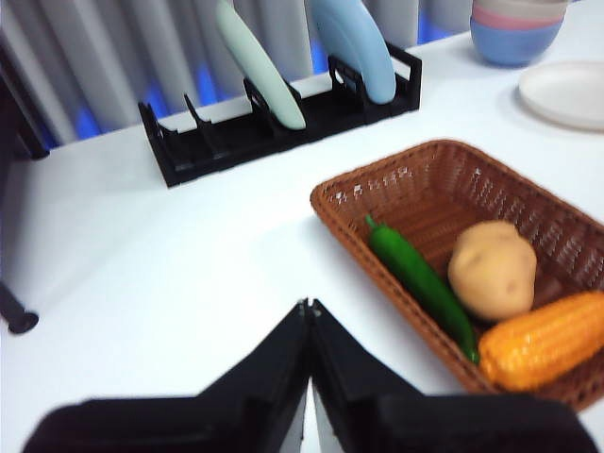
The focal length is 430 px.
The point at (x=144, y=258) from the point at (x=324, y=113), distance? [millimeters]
I'd say 345 mm.
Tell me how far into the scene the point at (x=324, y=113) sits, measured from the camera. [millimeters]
Estimated at 663 mm.
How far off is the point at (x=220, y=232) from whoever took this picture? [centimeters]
Its depth is about 51 cm.
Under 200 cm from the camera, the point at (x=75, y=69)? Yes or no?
yes
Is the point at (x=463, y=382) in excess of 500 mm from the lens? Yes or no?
no
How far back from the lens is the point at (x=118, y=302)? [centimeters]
About 44 cm.
